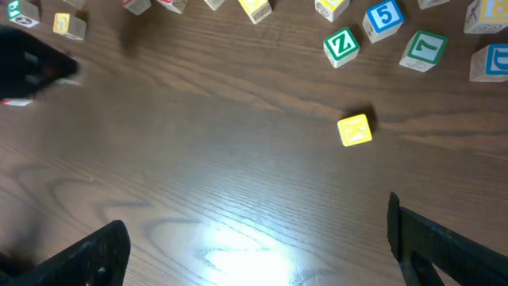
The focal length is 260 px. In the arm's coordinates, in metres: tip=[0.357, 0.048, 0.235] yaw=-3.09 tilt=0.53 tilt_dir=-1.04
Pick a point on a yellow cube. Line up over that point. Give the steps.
Yellow cube: pixel (353, 125)
Going straight down, the gripper lands at: (302, 176)
Offset right in the image ≈ 0.059 m
Offset up in the image ≈ 0.061 m
Image right, in the arm's axes = (cos(yaw), sin(yaw)) = (cos(-3.09), sin(-3.09)) = (-0.999, -0.052)
Image up, in the arm's axes = (-sin(yaw), cos(yaw)) = (0.052, -0.999)
Move = offset right × image right + offset up × image up = 0.059 × (-0.999, -0.052) + 0.061 × (0.052, -0.999) = (-0.056, -0.064) m
New position = tip + move = (0.357, 0.048) + (-0.056, -0.064) = (0.301, -0.016) m
Length of the move = √((-0.056)² + (-0.064)²) = 0.085 m
Lined up to begin with (within 0.02 m)? 0.085 ≥ 0.02, so no
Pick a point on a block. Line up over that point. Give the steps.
Block: pixel (425, 47)
Going straight down, the gripper lands at: (302, 176)
Offset right in the image ≈ 0.130 m
Offset up in the image ≈ 0.141 m
Image right, in the arm's axes = (cos(yaw), sin(yaw)) = (cos(-3.09), sin(-3.09)) = (-0.999, -0.052)
Image up, in the arm's axes = (-sin(yaw), cos(yaw)) = (0.052, -0.999)
Move = offset right × image right + offset up × image up = 0.130 × (-0.999, -0.052) + 0.141 × (0.052, -0.999) = (-0.123, -0.148) m
New position = tip + move = (0.357, 0.048) + (-0.123, -0.148) = (0.234, -0.100) m
Length of the move = √((-0.123)² + (-0.148)²) = 0.192 m
Lined up to begin with (within 0.02 m)? 0.192 ≥ 0.02, so no
